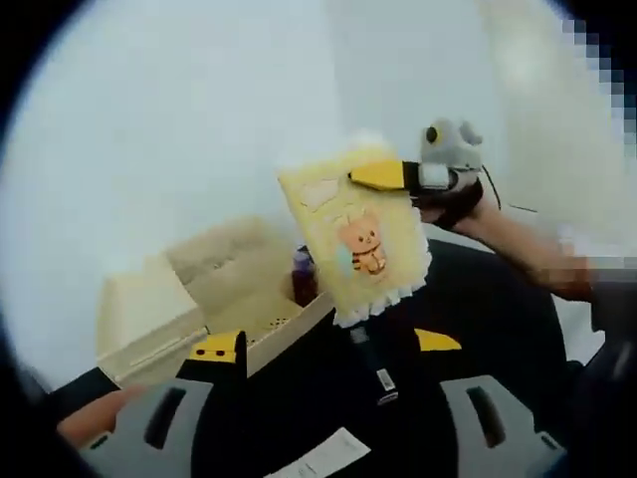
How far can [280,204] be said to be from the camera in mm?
515

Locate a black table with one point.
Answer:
[498,318]

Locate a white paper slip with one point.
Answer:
(318, 458)

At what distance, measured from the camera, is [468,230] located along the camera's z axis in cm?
23.1

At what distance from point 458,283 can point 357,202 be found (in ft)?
1.120

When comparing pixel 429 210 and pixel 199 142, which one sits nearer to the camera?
pixel 429 210

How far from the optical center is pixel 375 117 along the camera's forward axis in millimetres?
549

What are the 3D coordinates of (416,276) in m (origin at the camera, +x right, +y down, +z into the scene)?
(0.109, 0.043, 0.227)

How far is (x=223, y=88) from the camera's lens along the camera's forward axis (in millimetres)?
309

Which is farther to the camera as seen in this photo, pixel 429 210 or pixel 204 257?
pixel 204 257

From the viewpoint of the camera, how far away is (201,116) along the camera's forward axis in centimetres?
29.6

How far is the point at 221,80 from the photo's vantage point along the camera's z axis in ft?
0.976

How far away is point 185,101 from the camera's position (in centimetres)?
25.8

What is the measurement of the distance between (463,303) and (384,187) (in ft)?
0.989

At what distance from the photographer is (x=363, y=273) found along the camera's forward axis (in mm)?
209

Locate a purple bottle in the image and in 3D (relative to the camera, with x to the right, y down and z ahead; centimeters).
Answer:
(303, 275), at (-3.2, 5.5, 32.2)

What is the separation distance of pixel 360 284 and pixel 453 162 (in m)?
0.171

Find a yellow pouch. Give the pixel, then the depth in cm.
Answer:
(363, 239), 20.1 cm

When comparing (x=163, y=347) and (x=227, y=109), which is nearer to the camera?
(x=163, y=347)

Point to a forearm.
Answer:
(519, 249)

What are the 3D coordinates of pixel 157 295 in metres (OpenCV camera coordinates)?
(-0.187, 0.062, 0.177)

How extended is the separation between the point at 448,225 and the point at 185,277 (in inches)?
16.76
